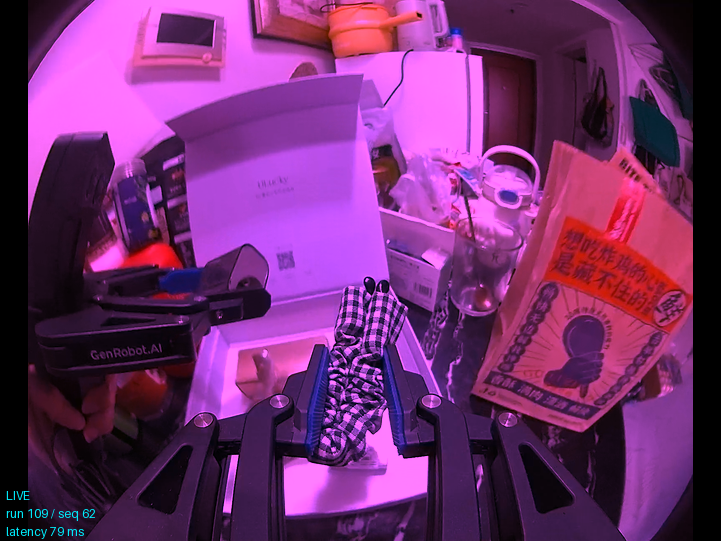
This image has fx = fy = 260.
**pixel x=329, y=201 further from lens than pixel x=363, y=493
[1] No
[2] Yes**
[2]

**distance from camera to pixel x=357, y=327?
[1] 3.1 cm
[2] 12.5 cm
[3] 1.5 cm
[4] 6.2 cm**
[2]

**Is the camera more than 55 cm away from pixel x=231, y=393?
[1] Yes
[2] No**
[2]

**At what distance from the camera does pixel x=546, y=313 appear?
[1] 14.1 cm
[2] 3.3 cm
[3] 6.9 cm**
[1]

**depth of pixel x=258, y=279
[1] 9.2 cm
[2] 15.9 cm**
[2]

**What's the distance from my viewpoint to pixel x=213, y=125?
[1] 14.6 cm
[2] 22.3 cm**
[2]

